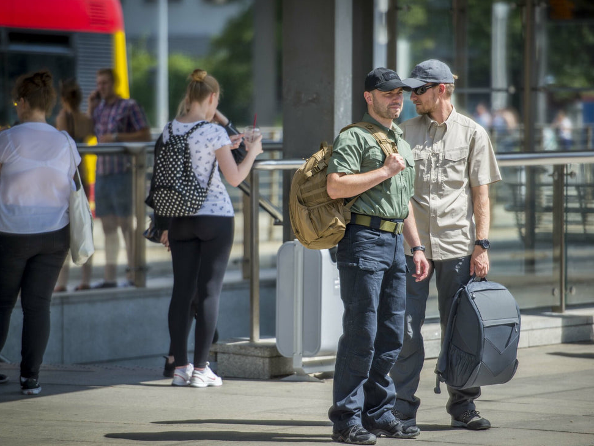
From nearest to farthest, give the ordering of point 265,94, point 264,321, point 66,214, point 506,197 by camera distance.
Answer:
point 66,214, point 506,197, point 264,321, point 265,94

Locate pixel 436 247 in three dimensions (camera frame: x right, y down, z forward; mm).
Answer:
(671, 119, 11818)

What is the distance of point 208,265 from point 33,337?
1155mm

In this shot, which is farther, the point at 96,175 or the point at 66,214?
the point at 96,175

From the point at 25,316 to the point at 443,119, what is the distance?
3559mm

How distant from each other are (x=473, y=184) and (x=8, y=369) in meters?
5.74

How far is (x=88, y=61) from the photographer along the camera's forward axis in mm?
37326

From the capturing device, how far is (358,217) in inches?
435

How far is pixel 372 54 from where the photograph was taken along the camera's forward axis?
20281mm

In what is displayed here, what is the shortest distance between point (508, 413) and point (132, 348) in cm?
846

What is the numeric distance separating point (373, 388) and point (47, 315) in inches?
141

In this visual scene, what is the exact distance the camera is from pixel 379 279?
11.0 metres

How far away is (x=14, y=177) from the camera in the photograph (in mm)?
13959

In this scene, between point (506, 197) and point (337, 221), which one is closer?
point (337, 221)

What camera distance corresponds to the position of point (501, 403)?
13.5m

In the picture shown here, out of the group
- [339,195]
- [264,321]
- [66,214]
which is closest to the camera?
[339,195]

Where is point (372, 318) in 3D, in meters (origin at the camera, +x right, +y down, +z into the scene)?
(0.34, 0.43, 11.05)

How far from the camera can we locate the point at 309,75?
605 inches

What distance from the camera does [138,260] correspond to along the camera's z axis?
20.9 metres

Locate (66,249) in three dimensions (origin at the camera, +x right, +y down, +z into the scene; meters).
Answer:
(-1.35, 0.16, 14.42)

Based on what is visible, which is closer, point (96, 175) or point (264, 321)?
point (96, 175)

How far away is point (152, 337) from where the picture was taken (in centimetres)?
2124

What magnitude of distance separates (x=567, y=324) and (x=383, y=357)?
7.07 meters
